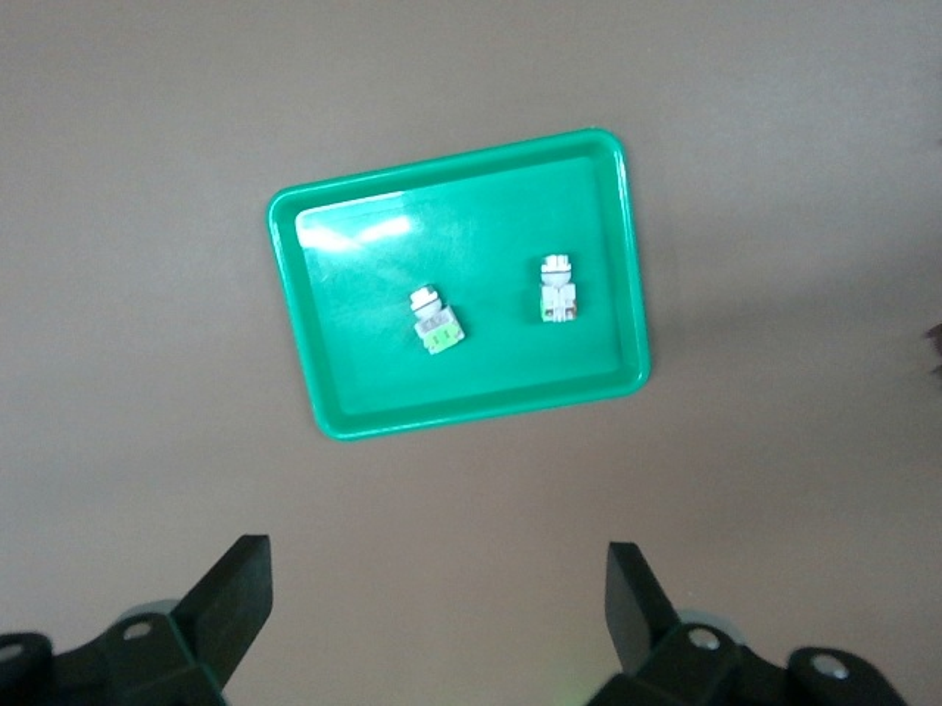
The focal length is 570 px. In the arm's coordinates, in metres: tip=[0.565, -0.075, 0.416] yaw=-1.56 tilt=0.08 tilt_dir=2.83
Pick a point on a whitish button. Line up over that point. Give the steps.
Whitish button: pixel (557, 289)
Where the gripper would land: (475, 353)
Offset right in the picture ≈ 0.078 m
Offset up in the picture ≈ 0.066 m
Picture right, in the arm's axes = (cos(yaw), sin(yaw)) = (cos(-1.56), sin(-1.56)) = (0.011, -1.000)
Picture up, in the arm's axes = (-sin(yaw), cos(yaw)) = (1.000, 0.011)
Move = offset right × picture right + offset up × picture up = 0.078 × (0.011, -1.000) + 0.066 × (1.000, 0.011) = (0.067, -0.077) m
Target = tip + move = (0.565, -0.075) + (0.067, -0.077) = (0.632, -0.152) m
Distance to move = √(0.067² + (-0.077)²) = 0.102 m
Lined up already (within 0.02 m)? 0.102 ≥ 0.02, so no
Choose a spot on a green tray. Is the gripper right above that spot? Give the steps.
Green tray: pixel (368, 381)
Where the gripper would land: (475, 353)
Offset right in the picture ≈ -0.111 m
Offset up in the picture ≈ -0.027 m
Picture right, in the arm's axes = (cos(yaw), sin(yaw)) = (cos(-1.56), sin(-1.56)) = (0.011, -1.000)
Picture up, in the arm's axes = (-sin(yaw), cos(yaw)) = (1.000, 0.011)
Move = offset right × picture right + offset up × picture up = -0.111 × (0.011, -1.000) + (-0.027) × (1.000, 0.011) = (-0.028, 0.111) m
Target = tip + move = (0.565, -0.075) + (-0.028, 0.111) = (0.537, 0.036) m
Distance to move = √((-0.028)² + 0.111²) = 0.114 m
Lined up (within 0.02 m)? 0.114 ≥ 0.02, so no
